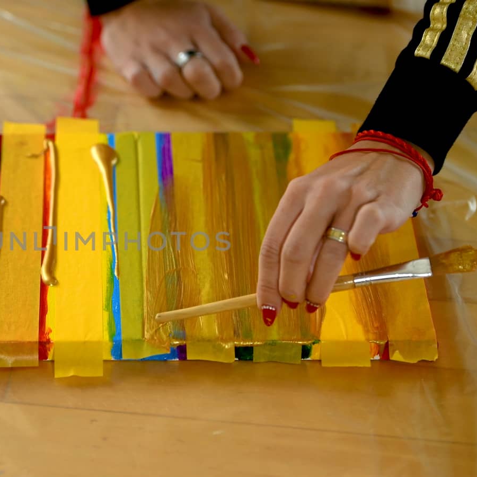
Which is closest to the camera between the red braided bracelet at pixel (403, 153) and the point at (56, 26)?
The red braided bracelet at pixel (403, 153)
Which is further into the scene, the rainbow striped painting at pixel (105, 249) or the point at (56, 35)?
The point at (56, 35)
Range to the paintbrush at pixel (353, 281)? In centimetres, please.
64.9 centimetres
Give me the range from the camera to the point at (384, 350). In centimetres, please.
70.5 centimetres
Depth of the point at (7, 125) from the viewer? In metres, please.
0.815 metres
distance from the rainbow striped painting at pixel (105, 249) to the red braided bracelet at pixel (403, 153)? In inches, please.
8.1 inches
